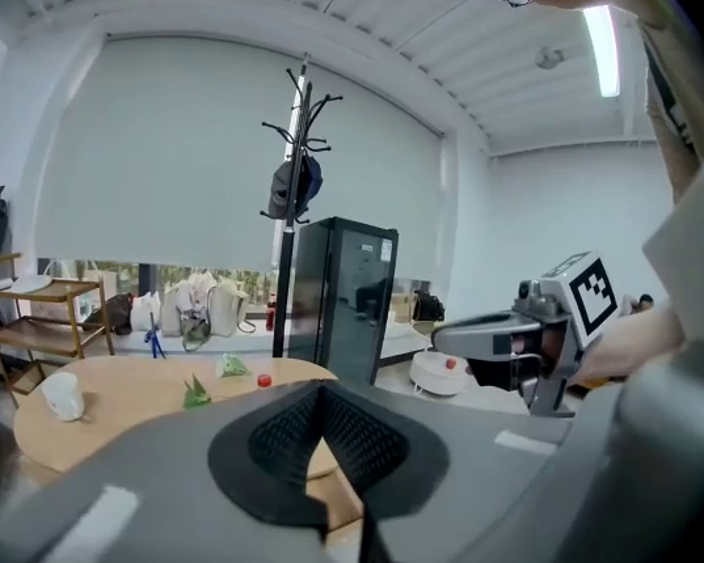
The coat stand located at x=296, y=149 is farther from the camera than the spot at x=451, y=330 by 55.6 cm.
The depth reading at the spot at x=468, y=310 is 243.9 cm.
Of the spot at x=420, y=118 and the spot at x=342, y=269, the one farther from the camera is the spot at x=420, y=118.
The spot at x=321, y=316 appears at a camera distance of 83.6 cm.
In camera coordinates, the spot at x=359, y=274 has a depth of 89.6 cm.
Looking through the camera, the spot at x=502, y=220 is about 247.0 cm away.
